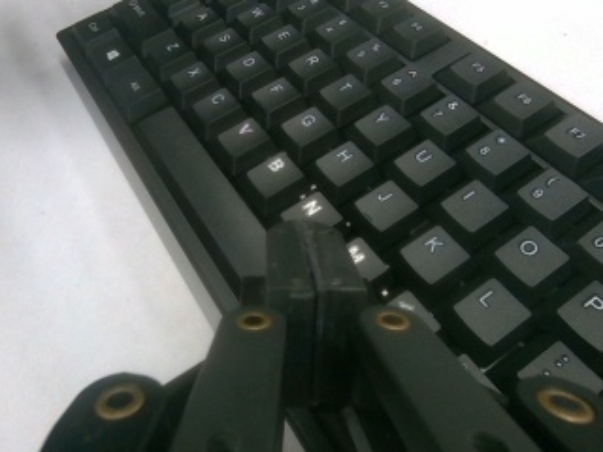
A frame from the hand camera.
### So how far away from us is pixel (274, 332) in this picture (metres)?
0.065

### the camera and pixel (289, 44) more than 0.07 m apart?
Yes

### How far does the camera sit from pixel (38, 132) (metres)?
0.163

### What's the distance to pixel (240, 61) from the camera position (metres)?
0.151

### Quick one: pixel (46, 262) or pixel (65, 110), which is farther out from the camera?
pixel (65, 110)

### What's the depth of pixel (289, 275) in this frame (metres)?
0.077

